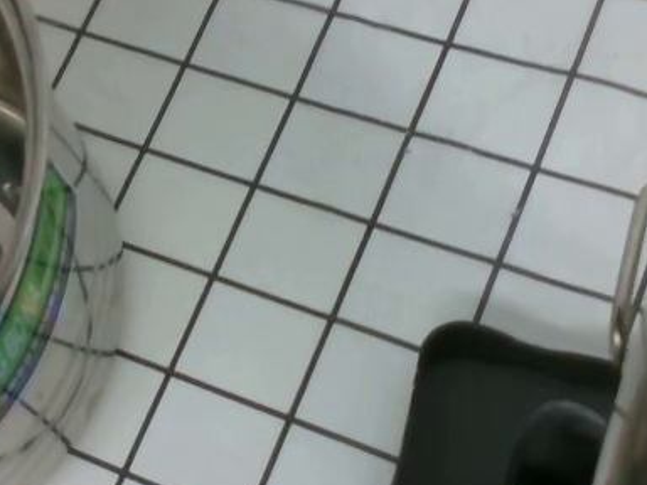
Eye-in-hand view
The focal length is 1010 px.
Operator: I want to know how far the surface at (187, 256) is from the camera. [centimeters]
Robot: The surface at (187, 256) sits about 39.7cm away.
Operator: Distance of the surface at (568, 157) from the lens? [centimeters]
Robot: 40.0cm from the camera.
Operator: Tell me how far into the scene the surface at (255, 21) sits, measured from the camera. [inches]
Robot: The camera is 17.4in from the surface at (255, 21).
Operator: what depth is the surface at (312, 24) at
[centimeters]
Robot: Its depth is about 43.7cm.
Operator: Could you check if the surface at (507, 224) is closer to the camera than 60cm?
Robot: Yes
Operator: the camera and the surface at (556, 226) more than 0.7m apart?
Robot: No
